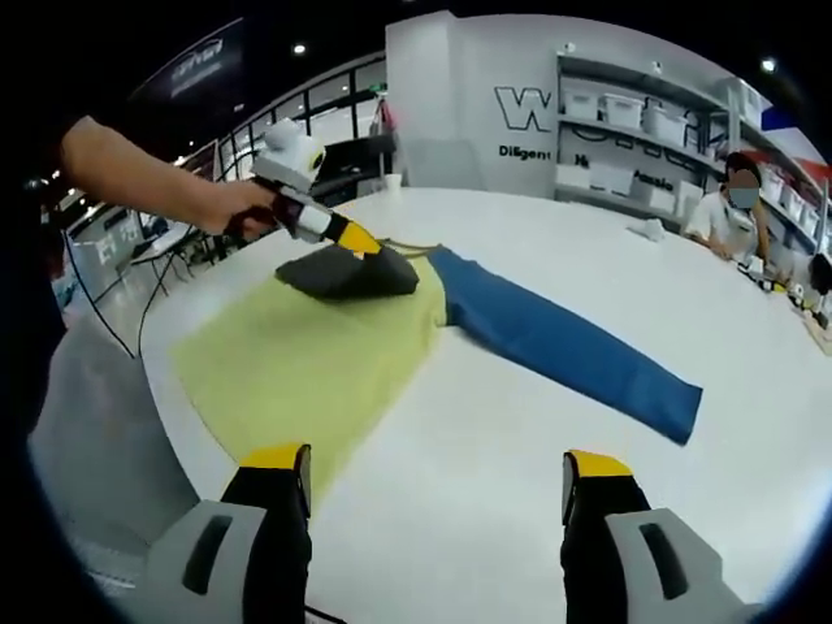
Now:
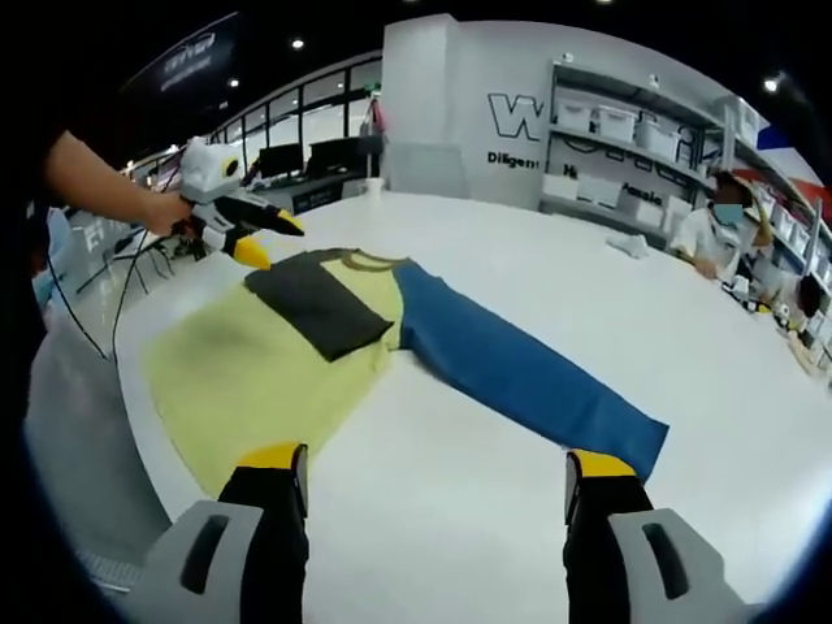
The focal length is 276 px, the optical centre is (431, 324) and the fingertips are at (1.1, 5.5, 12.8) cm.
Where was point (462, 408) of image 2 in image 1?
[508, 381]
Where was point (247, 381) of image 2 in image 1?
[290, 366]
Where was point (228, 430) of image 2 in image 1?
[269, 417]
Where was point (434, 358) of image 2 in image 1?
[482, 332]
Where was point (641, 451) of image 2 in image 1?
[681, 412]
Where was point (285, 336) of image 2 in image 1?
[326, 321]
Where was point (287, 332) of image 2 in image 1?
[328, 317]
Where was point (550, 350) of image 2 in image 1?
[588, 322]
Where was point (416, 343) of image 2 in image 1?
[463, 319]
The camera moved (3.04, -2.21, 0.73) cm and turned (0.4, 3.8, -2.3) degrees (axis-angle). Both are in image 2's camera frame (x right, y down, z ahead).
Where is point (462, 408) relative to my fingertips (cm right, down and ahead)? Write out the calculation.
Same point in image 1: (508, 381)
Lens distortion: too large to triangulate
Depth by eye ≈ 23.4 cm
Right of the camera ≈ 2.7 cm
Down from the camera ≈ 7.4 cm
Offset = (right, down, depth) - fingertips = (2.7, 7.4, 23.4) - (1.1, 5.5, 12.8) = (1.6, 1.9, 10.6) cm
Between the fingers? no
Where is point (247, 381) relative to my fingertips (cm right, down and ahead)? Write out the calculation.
Same point in image 1: (290, 366)
Lens distortion: too large to triangulate
Depth by eye ≈ 24.0 cm
Right of the camera ≈ -19.4 cm
Down from the camera ≈ 6.0 cm
Offset = (right, down, depth) - fingertips = (-19.4, 6.0, 24.0) - (1.1, 5.5, 12.8) = (-20.5, 0.5, 11.2) cm
Between the fingers? no
